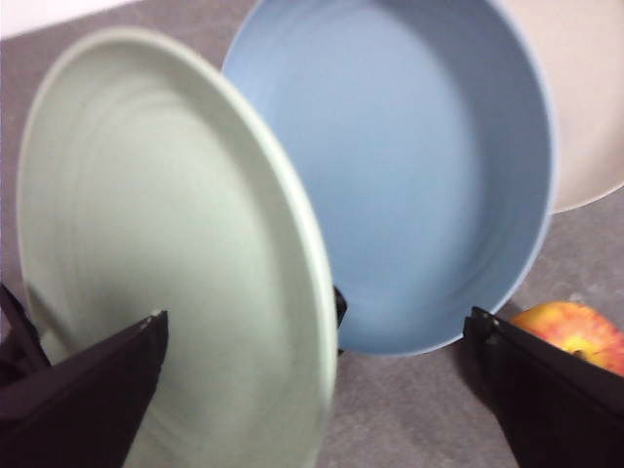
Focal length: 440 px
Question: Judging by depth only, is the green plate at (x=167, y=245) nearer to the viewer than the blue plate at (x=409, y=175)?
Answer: Yes

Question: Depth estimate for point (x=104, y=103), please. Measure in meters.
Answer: 0.196 m

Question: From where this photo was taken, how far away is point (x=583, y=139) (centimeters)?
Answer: 29.8 cm

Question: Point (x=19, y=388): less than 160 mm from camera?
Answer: Yes

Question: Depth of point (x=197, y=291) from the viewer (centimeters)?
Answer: 18.8 cm

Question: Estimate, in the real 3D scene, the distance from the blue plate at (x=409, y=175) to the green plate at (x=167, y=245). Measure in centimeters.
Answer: 12.3 cm

